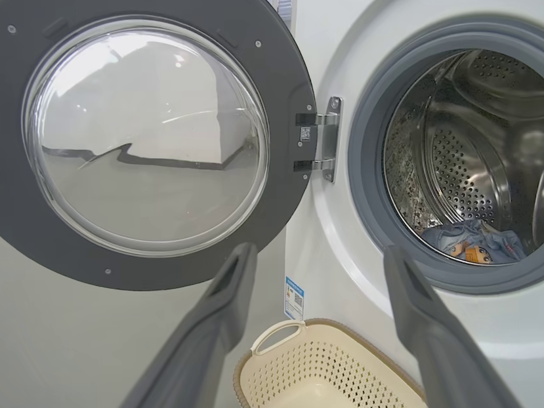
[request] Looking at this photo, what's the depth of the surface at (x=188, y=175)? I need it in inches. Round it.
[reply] 17 in
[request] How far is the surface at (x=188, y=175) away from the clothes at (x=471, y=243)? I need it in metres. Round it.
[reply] 0.45 m
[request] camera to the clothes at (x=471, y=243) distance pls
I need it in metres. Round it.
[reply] 0.49 m
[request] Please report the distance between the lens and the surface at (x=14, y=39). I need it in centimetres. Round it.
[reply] 34 cm
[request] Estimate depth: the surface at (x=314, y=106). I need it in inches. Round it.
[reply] 19 in
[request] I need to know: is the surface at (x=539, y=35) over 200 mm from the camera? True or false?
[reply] true
